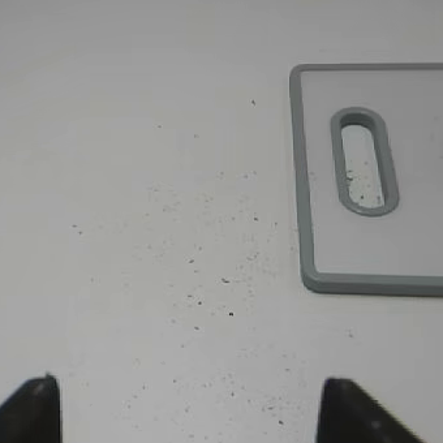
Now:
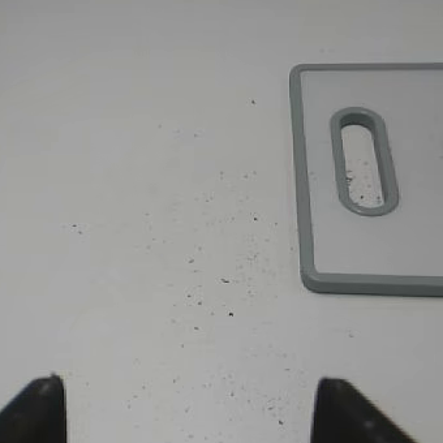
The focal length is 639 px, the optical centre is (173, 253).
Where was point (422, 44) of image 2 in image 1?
[422, 45]
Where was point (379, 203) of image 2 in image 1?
[380, 204]
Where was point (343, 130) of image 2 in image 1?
[343, 131]
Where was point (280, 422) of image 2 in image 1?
[281, 422]
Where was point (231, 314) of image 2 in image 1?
[231, 314]
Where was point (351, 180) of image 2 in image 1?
[351, 180]
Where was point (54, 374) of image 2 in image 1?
[48, 374]
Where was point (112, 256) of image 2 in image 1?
[112, 255]
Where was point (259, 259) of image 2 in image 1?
[260, 259]
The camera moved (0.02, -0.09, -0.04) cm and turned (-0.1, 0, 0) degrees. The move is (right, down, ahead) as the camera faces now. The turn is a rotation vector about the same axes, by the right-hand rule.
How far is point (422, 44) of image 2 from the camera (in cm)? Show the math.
Match in image 1: (422, 45)
Lens distortion: small
Corrected for the turn = (422, 45) rotated by (0.1, 0, 0) degrees = (422, 44)
Disparity in x = 422 - 422 = 0 px, too small to triangulate
Estimated depth ≈ 53.7 cm
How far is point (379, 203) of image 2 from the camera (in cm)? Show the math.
Match in image 1: (380, 204)
Lens distortion: small
Corrected for the turn = (380, 204) rotated by (0.1, 0, 0) degrees = (380, 203)
Disparity in x = 380 - 379 = 1 px, too small to triangulate
Estimated depth ≈ 42.8 cm
